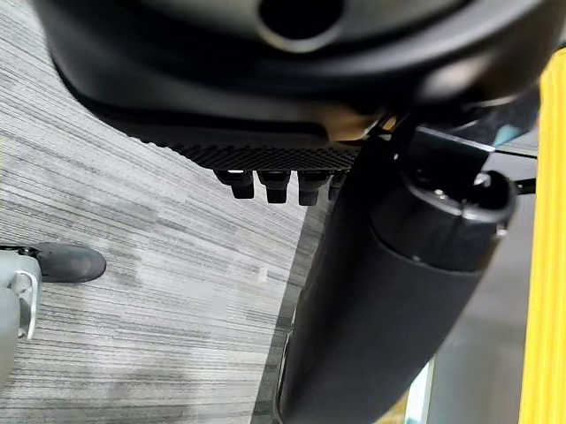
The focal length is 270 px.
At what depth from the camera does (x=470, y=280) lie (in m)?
0.067

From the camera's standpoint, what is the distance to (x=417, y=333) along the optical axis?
0.251 ft

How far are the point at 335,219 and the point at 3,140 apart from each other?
609mm

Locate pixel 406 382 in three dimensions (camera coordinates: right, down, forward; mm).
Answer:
(36, 52, 87)

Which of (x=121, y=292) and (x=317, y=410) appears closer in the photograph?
(x=317, y=410)

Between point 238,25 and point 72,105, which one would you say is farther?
point 72,105

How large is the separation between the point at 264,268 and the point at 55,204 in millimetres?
449

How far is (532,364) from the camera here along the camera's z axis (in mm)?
354

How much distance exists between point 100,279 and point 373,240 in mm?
586

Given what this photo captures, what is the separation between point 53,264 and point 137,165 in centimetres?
22.4

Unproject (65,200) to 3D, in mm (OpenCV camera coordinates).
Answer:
(-406, -37, 471)

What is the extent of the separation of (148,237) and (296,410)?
54.2 cm

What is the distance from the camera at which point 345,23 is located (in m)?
0.042

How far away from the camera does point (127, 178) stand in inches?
20.82

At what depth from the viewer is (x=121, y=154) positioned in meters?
0.523

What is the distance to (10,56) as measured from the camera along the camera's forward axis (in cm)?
43.0

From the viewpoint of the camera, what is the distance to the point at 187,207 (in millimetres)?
597

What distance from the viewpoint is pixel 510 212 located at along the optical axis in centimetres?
6.1

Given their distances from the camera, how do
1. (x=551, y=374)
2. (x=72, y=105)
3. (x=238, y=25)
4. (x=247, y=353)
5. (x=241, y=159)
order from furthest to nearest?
(x=247, y=353), (x=72, y=105), (x=551, y=374), (x=241, y=159), (x=238, y=25)

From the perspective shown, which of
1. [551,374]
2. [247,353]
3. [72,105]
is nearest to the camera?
[551,374]

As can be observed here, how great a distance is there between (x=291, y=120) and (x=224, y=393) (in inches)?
29.19

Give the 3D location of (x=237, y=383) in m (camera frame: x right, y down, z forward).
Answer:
(-0.144, 0.399, 0.660)

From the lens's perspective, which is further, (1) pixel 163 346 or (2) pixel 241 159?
(1) pixel 163 346
